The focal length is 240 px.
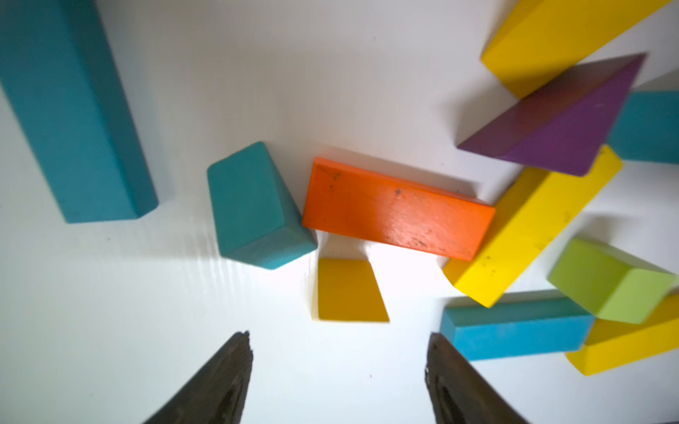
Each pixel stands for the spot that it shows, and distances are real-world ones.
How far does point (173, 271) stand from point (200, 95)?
3.26 inches

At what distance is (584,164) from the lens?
0.09 meters

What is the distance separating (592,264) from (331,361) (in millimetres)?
161

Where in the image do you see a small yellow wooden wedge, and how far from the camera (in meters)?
(348, 290), 0.109 meters

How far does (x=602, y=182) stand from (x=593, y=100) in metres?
0.05

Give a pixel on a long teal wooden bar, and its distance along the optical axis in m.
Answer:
(73, 111), 0.083 m

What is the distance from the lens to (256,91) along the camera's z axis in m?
0.10

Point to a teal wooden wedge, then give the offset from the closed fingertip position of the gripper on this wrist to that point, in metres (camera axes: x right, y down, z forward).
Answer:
(254, 205), offset (-0.034, -0.053, 0.000)

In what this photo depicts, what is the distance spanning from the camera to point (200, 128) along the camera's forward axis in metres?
0.10

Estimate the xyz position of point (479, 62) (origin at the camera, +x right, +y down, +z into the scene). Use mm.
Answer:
(60, -60, 102)

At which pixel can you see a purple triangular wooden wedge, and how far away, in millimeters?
(559, 121), 86 millimeters

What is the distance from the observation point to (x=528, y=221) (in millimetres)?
116

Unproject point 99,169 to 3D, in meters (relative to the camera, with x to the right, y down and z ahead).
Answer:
(-0.091, -0.015, 0.090)

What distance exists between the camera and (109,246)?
0.12 meters

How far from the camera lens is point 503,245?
119 millimetres

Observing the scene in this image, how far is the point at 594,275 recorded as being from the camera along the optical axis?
128mm

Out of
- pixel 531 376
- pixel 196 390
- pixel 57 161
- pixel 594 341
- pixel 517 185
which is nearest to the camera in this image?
pixel 196 390

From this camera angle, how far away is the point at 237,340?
8.6 centimetres

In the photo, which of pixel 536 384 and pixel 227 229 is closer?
pixel 227 229

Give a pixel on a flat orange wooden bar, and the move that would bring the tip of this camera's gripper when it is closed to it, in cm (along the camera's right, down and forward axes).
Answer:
(398, 210), offset (2.7, -5.1, 1.2)

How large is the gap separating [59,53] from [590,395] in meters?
0.38

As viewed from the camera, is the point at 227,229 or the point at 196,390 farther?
the point at 227,229

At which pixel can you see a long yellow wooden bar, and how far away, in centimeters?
(532,228), 11.8 centimeters
